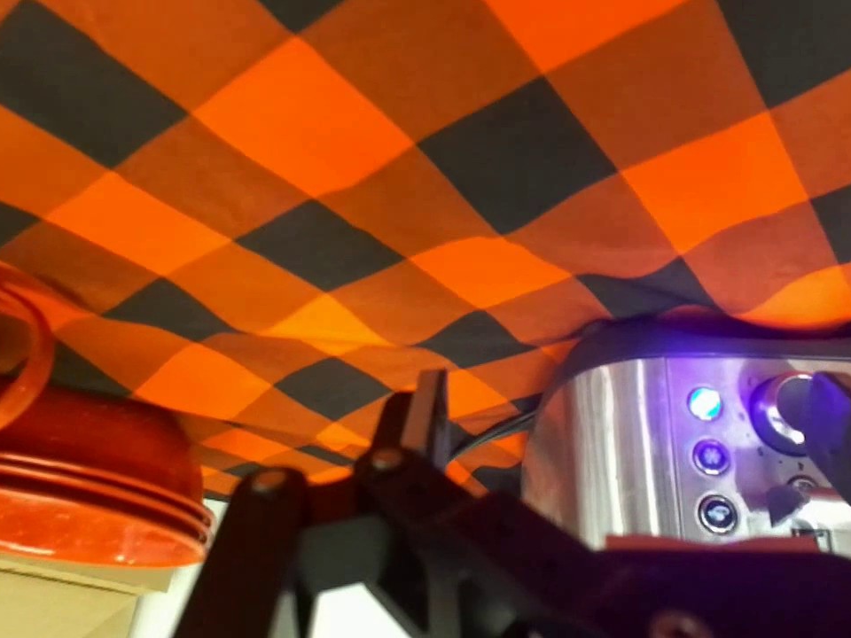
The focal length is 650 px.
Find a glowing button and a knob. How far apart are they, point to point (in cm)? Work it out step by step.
Glowing button: pixel (703, 397), depth ≈ 22.5 cm
Knob: pixel (782, 392), depth ≈ 21.9 cm
Difference across the image ≈ 2.5 cm
Depth difference = 22.5 - 21.9 = 0.6 cm
Distance = sqrt(difference across the image^2 + depth difference^2) = sqrt(2.5^2 + 0.6^2) = 2.6 cm
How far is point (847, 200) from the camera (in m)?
0.190
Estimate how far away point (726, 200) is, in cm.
19.2
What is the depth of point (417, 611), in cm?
10.9
